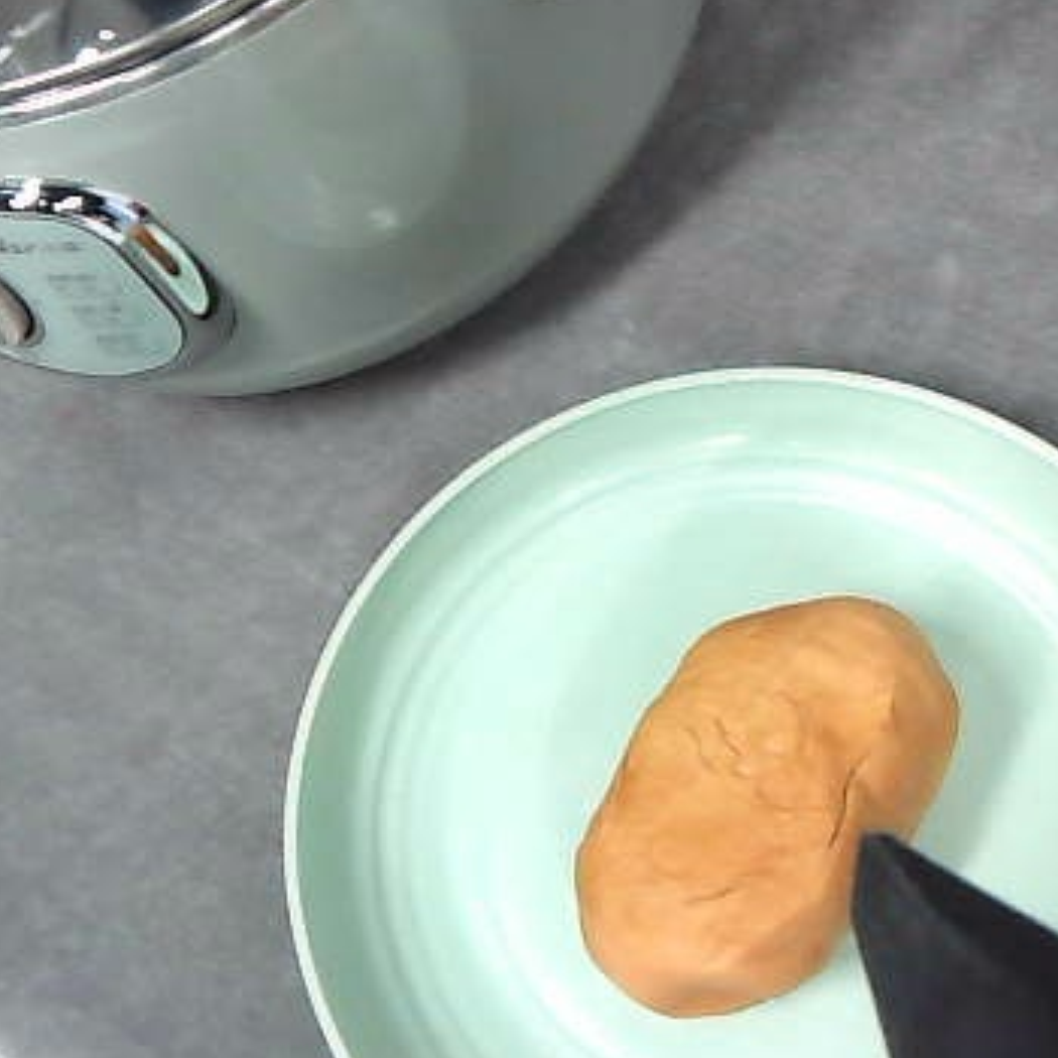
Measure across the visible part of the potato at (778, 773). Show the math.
Physical span ≈ 8.9 cm
Edges: (629, 993), (892, 608)
Span in the image = √((892 − 629)² + (993 − 608)²) = 466 px
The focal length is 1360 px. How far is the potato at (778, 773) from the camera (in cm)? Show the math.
Distance = focal length × physical span / span in the image = 1360 × 8.9 / 466 = 26.0 cm
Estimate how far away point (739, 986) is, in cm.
25.1
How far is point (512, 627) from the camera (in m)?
0.34
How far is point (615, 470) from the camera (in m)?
0.33
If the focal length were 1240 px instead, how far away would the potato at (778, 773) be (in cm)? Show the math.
Distance = focal length × physical span / span in the image = 1240 × 8.9 / 466 = 23.7 cm
